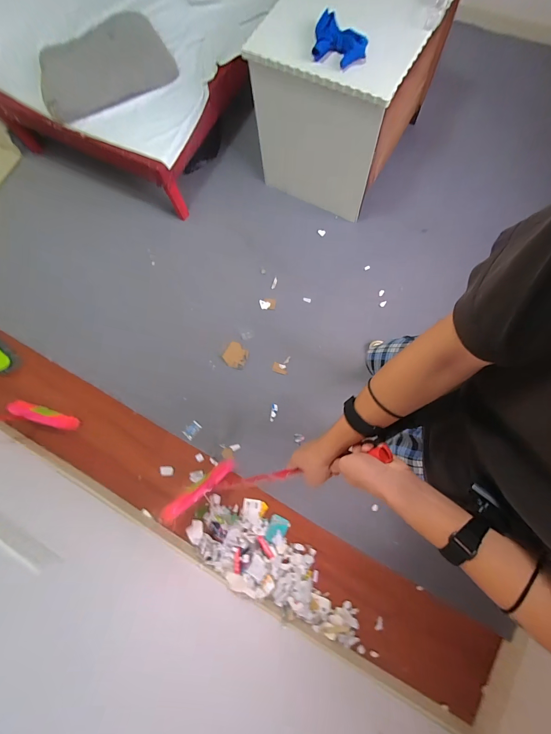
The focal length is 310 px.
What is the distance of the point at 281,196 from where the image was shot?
184.8cm

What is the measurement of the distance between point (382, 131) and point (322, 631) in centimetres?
256.6

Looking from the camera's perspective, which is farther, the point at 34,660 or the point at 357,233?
the point at 357,233

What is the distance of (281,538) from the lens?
1.348 m

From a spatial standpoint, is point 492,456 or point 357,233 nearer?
point 492,456

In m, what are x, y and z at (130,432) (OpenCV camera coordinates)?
(-0.721, 0.326, 1.539)

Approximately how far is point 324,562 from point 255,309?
48.41 inches

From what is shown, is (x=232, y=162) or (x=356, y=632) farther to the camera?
(x=232, y=162)

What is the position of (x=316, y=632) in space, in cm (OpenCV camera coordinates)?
(16.5, 106.4, 122.7)

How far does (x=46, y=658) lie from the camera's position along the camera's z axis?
28.12 inches

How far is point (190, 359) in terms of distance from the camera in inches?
60.86

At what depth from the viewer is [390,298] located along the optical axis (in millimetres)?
1644

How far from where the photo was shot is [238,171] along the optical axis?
205.0 cm

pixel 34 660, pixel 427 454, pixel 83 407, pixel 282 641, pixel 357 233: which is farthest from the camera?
pixel 357 233

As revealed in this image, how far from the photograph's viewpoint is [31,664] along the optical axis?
0.692 metres

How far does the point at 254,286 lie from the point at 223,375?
1.710ft

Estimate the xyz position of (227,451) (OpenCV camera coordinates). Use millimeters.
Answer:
(-228, 401, 1464)

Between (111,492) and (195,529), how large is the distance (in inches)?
17.39

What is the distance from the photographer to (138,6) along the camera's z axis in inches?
61.40

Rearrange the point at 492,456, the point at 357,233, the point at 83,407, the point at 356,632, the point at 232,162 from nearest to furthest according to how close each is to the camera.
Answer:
the point at 492,456
the point at 356,632
the point at 83,407
the point at 357,233
the point at 232,162

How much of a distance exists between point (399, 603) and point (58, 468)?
161.0 centimetres

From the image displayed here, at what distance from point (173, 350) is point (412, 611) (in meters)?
1.556

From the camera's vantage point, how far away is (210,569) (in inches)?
50.13
